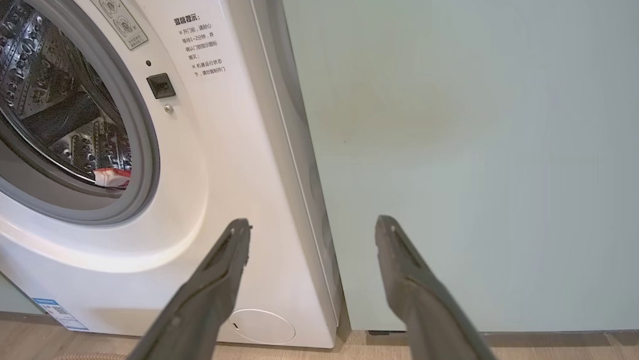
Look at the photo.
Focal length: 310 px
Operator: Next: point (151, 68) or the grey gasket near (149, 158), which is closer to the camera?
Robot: Of the grey gasket near (149, 158) and point (151, 68), the one nearer the lens is point (151, 68).
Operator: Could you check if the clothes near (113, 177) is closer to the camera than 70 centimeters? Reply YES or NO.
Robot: YES
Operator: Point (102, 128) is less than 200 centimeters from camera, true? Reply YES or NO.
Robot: YES
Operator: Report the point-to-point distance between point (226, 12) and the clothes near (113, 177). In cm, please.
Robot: In the real scene, point (226, 12) and the clothes near (113, 177) are separated by 36.5 centimeters, point to point.
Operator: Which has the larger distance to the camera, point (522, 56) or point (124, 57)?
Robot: Of point (522, 56) and point (124, 57), the one with the larger depth is point (124, 57).
